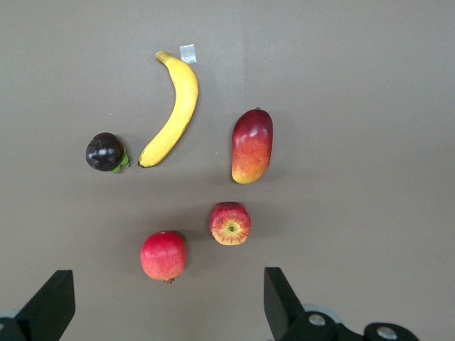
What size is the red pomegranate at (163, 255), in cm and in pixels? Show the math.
Physical size ≈ 7.8 cm
Edges: (163, 231), (163, 280)
Size in pixels = 280 − 231 = 49 px
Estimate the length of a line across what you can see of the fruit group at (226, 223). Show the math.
Physical size ≈ 6.5 cm
Edges: (210, 223), (250, 223)
Size in pixels = 250 − 210 = 40 px
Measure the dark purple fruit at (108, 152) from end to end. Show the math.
Physical size ≈ 6.3 cm
Edges: (86, 152), (126, 152)
Size in pixels = 126 − 86 = 40 px
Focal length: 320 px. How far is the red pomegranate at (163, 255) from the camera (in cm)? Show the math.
Depth = focal length × physical size / size in pixels = 320 × 7.8 / 49 = 50.9 cm
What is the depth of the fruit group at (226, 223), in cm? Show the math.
Depth = focal length × physical size / size in pixels = 320 × 6.5 / 40 = 52.0 cm
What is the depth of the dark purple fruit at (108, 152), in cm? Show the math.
Depth = focal length × physical size / size in pixels = 320 × 6.3 / 40 = 50.4 cm
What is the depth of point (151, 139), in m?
0.552
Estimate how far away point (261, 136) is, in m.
0.491
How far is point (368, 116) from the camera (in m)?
0.538
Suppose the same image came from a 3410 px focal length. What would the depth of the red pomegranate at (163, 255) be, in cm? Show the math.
Depth = focal length × physical size / size in pixels = 3410 × 7.8 / 49 = 542.8 cm
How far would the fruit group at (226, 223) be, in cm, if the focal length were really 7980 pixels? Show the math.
Depth = focal length × physical size / size in pixels = 7980 × 6.5 / 40 = 1296.8 cm
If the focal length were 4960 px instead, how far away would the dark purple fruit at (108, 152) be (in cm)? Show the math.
Depth = focal length × physical size / size in pixels = 4960 × 6.3 / 40 = 781.2 cm
